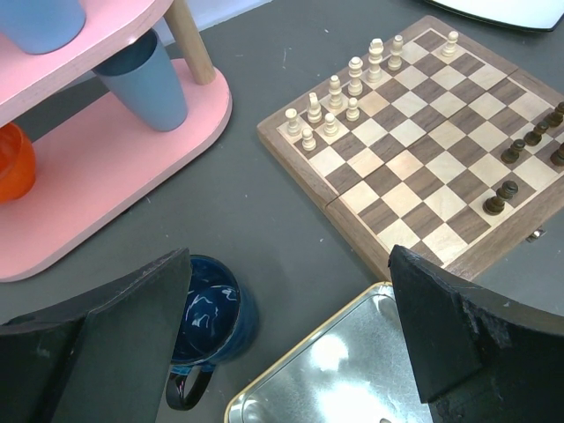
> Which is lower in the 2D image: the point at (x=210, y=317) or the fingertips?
the point at (x=210, y=317)
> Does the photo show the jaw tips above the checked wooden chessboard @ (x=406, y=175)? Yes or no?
no
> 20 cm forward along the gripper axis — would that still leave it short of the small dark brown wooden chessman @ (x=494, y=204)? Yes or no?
no
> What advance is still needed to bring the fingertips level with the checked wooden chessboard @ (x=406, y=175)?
around 0.184 m
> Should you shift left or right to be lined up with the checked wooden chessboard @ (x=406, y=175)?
right
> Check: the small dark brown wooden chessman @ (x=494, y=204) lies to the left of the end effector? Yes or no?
no
